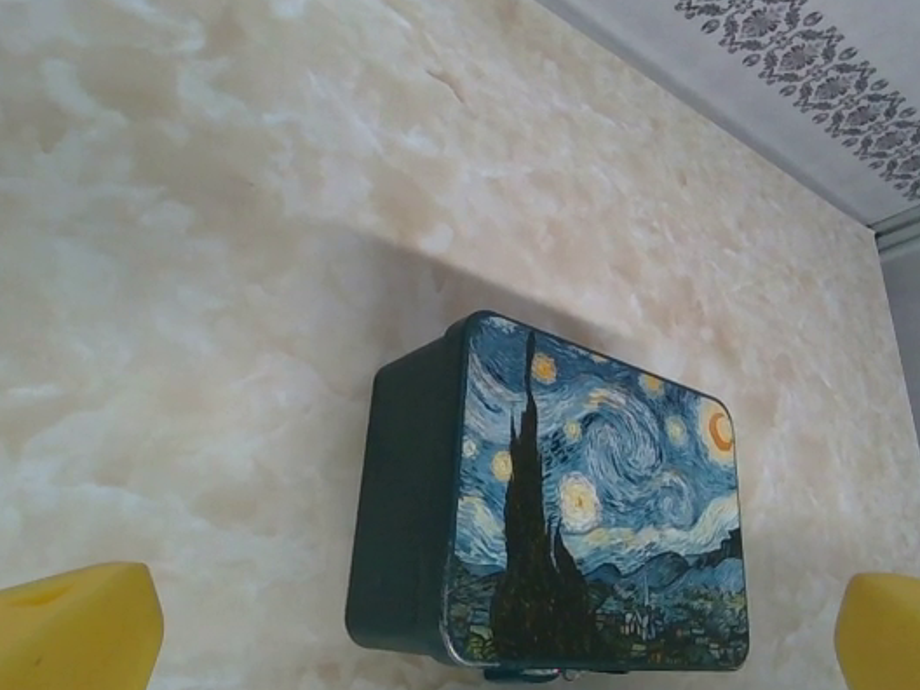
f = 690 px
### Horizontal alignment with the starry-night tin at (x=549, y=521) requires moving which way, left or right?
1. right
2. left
1

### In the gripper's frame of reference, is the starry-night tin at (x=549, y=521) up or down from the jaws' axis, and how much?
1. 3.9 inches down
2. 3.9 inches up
1

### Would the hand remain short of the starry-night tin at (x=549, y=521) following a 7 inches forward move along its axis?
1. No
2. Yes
1

